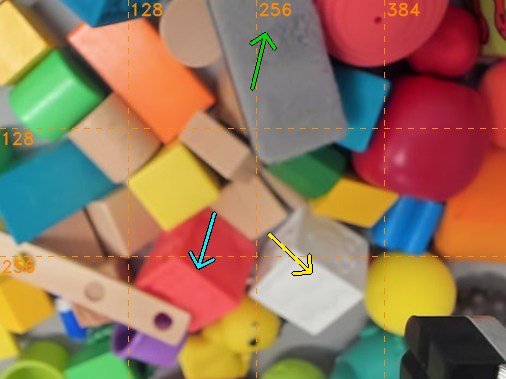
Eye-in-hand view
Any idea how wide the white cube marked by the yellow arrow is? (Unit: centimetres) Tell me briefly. It's about 7.7 cm across.
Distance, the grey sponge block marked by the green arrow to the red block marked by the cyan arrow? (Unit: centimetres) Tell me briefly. Close to 14.8 cm.
